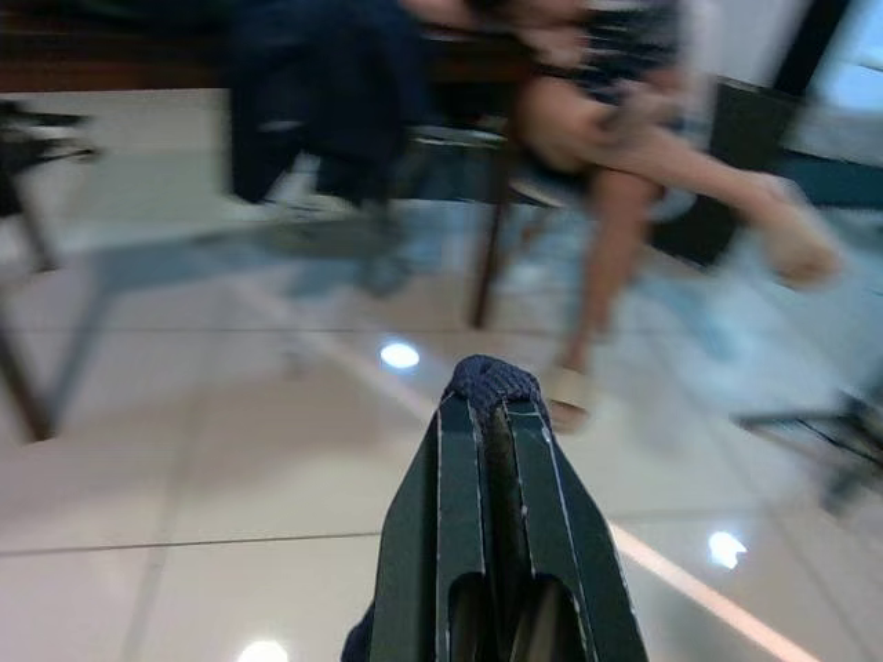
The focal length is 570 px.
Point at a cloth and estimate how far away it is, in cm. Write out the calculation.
Position in the image: (326, 75)
Endpoints: (229, 102), (428, 94)
Span in pixels = sqrt((428 - 229)^2 + (102 - 94)^2) = 199 px
Real span: about 32.3 cm
Distance = focal length * real span / span in pixels = 570 * 32.3 / 199 = 92.5 cm
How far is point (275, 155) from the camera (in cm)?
91.9
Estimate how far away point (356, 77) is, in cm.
88.9
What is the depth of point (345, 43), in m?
0.868
